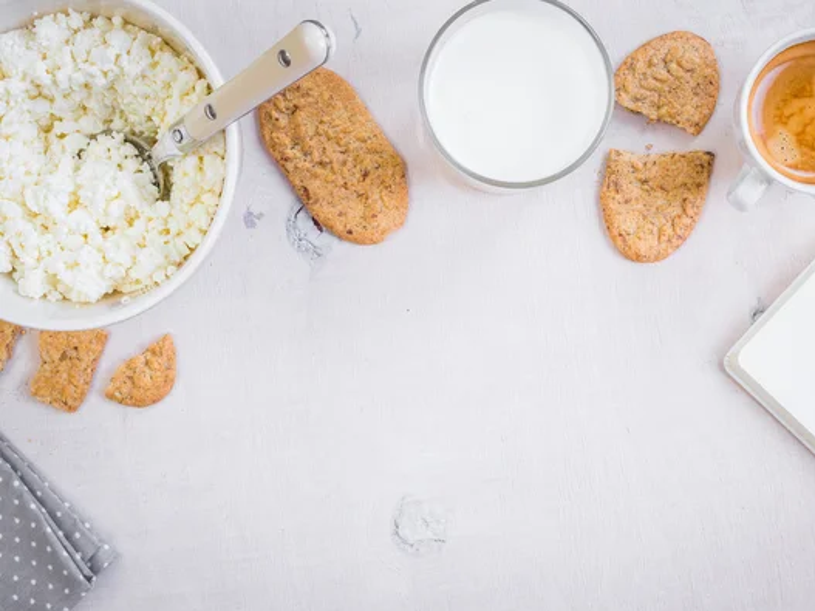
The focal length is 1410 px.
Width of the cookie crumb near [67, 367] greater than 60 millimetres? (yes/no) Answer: no
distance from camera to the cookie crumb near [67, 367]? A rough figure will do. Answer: roughly 637 millimetres
